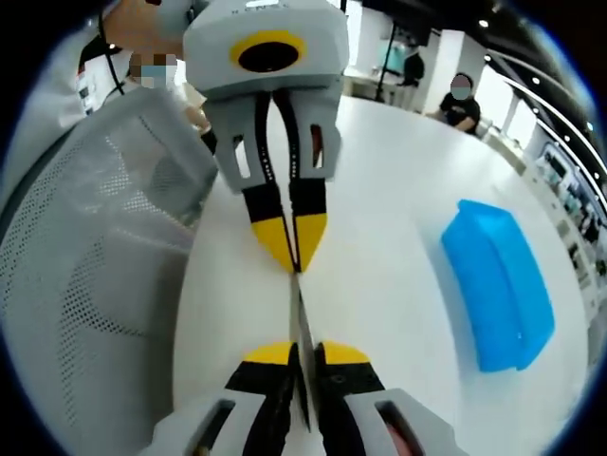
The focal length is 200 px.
deeper object, point (389, 147) vs point (235, 228):
Point (389, 147).
point (171, 200) ↔ point (389, 147) distance:
35.5 cm.
distance camera to point (171, 200):
21.3 cm.
point (334, 172) distance from viewpoint:
11.5 cm.
point (333, 189) distance from point (280, 365):
18.6 cm.
point (333, 189) vs point (405, 342) nearer camera:
Point (405, 342).
distance from point (334, 172) to point (235, 228):
10.6 cm.
estimated depth of point (280, 365):
7.6 cm.
